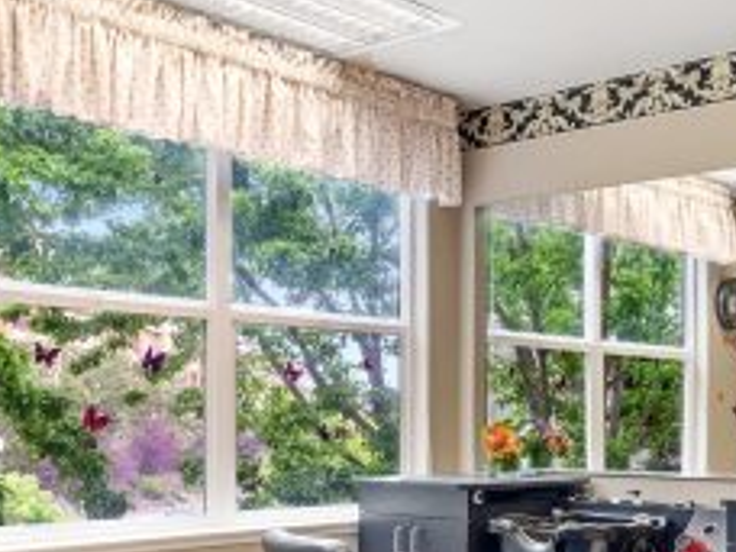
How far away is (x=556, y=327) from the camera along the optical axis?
15.5 feet

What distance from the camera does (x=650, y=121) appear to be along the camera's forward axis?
13.7 ft

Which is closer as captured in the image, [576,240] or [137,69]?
[137,69]

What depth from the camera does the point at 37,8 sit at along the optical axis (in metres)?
3.66

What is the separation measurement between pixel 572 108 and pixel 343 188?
972 mm

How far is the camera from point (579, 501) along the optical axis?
13.8ft

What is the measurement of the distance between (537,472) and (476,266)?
3.04 feet

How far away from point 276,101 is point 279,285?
26.8 inches

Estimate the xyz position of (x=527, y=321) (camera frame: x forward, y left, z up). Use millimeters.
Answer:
(4731, -683, -190)

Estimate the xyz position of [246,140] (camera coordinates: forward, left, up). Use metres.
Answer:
(4.10, 0.40, 0.46)

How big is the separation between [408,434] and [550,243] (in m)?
1.00

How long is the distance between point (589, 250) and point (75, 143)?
1.99m

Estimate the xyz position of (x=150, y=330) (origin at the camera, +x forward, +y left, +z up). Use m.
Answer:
(4.05, 0.73, -0.20)

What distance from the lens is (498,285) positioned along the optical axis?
15.7ft

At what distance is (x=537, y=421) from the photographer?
15.2 feet

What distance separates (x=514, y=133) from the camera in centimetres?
470

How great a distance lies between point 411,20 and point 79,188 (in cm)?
123

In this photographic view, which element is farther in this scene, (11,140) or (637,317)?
(637,317)

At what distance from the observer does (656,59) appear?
409 cm

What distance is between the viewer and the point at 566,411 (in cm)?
462

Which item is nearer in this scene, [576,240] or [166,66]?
[166,66]
